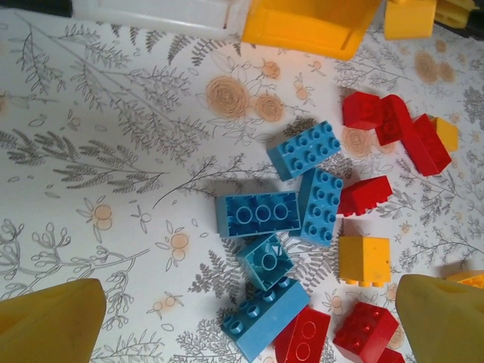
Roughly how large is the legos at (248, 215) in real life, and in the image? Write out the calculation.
Physical size ≈ 6.7 cm
Edges: (217, 217), (299, 212)
Apparent size = √((299 − 217)² + (217 − 212)²) = 82 px
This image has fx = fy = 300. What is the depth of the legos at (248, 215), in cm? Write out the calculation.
Depth = focal length × physical size ÷ apparent size = 300 × 6.7 ÷ 82 = 24.5 cm
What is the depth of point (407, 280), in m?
0.088
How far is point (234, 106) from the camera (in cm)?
26.1
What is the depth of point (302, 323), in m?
0.228
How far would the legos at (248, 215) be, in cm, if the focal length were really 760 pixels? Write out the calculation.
Depth = focal length × physical size ÷ apparent size = 760 × 6.7 ÷ 82 = 62.1 cm
